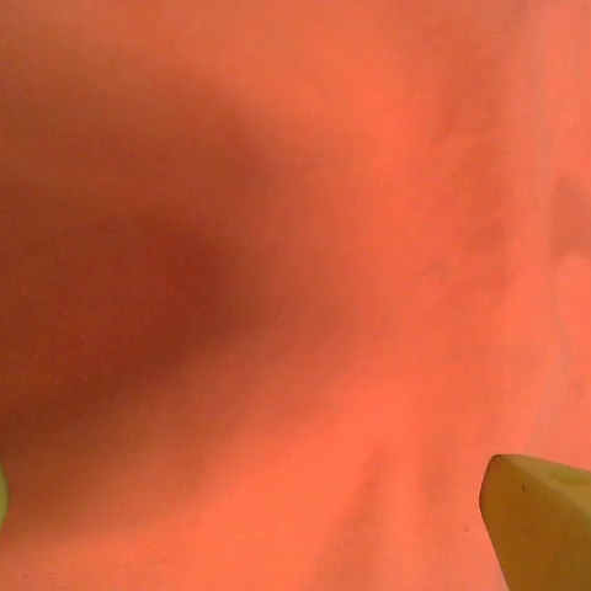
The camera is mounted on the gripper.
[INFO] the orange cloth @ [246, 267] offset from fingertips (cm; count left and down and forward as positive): -0.1, -2.5, 4.6
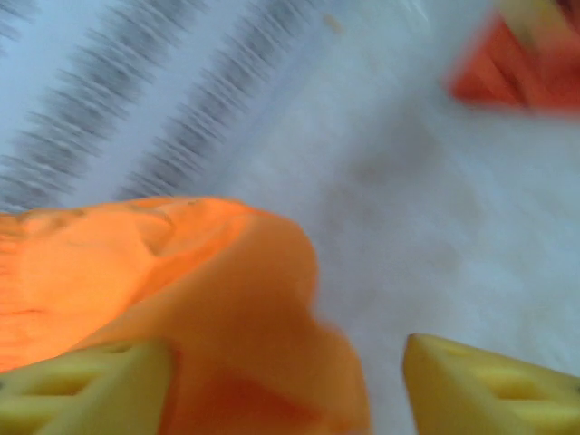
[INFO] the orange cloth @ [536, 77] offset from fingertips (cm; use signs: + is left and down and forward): -19.9, -5.1, 23.4
